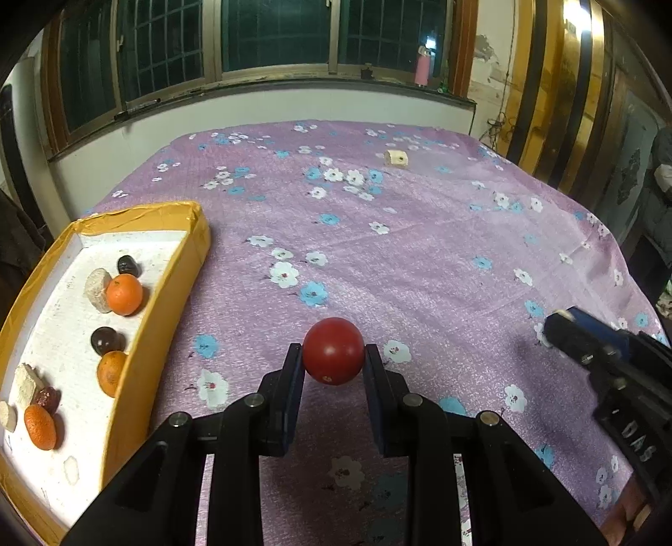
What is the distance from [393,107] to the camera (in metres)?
1.007

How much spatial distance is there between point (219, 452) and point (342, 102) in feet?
4.222

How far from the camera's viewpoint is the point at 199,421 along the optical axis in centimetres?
6.8

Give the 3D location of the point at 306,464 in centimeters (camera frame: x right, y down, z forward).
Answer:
(-1.3, 9.1, 10.7)

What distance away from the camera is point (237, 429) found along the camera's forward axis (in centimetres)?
6.0

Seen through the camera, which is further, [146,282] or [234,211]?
[234,211]

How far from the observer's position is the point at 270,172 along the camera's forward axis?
0.325m

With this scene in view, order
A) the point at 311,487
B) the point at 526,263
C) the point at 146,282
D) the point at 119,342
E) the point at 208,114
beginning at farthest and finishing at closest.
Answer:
the point at 208,114, the point at 526,263, the point at 146,282, the point at 119,342, the point at 311,487

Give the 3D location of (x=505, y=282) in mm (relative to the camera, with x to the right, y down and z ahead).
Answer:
(158, -1, 200)

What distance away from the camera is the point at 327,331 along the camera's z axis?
0.336 ft

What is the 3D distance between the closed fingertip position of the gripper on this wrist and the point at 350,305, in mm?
53

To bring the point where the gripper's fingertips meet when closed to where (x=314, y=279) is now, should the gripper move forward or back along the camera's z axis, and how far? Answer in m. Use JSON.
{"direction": "forward", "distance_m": 0.061}

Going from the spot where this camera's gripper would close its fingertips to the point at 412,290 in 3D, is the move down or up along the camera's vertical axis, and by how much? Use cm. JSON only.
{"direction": "up", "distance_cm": 3.0}

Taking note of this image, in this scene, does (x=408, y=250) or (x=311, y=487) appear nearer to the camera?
(x=311, y=487)

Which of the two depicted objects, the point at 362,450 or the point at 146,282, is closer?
the point at 362,450

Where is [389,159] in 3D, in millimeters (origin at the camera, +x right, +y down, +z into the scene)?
(80, -177, 335)

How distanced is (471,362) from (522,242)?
0.195 meters

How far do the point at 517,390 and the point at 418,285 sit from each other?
110mm

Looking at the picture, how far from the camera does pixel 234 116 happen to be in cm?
97.6

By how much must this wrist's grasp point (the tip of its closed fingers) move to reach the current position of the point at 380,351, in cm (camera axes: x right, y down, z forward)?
(3.0, 0.7, 2.5)

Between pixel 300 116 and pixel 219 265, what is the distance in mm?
1125

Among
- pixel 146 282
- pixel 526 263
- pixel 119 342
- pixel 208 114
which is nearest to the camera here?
pixel 119 342

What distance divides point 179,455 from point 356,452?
0.306ft

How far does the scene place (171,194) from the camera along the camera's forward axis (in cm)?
28.9

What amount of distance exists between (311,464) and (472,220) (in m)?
0.286

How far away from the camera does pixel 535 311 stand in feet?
0.583

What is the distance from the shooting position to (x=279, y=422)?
6.8 cm
